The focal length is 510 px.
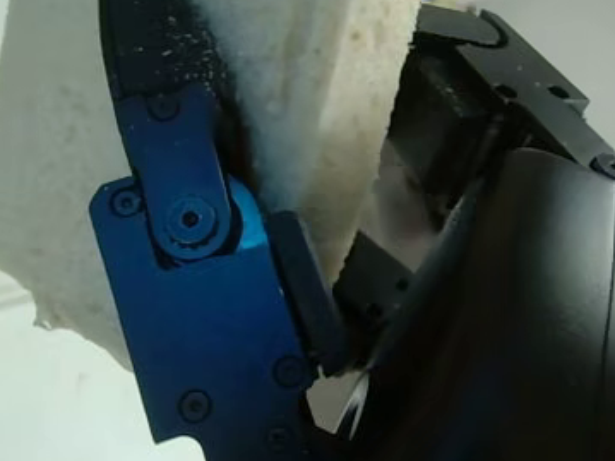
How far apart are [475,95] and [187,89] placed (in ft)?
0.176

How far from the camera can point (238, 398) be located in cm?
6.9

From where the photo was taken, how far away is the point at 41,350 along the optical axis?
38.3 centimetres

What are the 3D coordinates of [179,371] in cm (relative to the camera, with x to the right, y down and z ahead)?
(-1.7, 1.9, 7.0)

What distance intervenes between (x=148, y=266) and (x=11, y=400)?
351 millimetres

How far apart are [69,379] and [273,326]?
38.1 centimetres

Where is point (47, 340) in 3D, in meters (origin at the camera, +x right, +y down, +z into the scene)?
(-0.191, 0.081, 0.389)

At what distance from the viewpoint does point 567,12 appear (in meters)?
3.728

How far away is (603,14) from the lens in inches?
142.05

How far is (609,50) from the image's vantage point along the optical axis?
3.556 meters

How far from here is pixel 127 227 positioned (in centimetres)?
7.4

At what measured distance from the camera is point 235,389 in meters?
0.070

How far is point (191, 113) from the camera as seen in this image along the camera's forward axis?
7.6cm

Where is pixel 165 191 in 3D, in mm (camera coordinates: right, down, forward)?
(-20, -5, 74)

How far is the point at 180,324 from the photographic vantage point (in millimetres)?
71
